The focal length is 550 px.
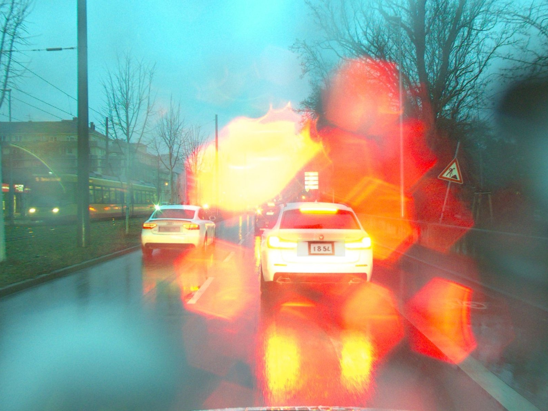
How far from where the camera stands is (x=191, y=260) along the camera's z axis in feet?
48.2

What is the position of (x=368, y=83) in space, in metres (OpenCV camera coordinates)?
(4.51, -5.53, 26.29)

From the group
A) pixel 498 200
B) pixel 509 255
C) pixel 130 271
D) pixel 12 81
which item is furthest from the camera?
pixel 498 200

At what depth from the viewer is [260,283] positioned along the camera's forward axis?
8.22 metres

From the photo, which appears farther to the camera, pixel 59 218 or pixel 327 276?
pixel 59 218

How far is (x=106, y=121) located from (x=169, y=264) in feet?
29.8

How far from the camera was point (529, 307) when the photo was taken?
803 centimetres

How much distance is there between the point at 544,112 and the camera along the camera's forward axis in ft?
47.4

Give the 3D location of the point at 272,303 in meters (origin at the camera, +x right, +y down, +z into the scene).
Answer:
(-0.03, 1.35, 8.01)

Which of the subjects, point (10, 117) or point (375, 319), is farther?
point (10, 117)

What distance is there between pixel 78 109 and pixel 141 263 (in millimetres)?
5330

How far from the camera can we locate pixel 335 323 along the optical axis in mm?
8009

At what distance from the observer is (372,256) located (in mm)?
8198

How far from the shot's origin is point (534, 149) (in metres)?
14.7

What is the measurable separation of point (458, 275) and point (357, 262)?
408cm

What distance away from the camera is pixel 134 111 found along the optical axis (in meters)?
22.1

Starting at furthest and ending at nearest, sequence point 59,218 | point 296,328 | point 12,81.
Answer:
point 59,218 → point 12,81 → point 296,328

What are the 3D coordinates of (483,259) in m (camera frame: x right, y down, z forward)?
(4.81, 1.19, 12.66)

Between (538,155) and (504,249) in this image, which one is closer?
(504,249)

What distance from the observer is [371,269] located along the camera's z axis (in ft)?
26.8

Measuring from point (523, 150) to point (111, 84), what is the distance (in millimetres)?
14953

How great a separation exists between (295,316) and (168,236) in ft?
23.9

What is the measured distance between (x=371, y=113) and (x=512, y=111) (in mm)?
14199
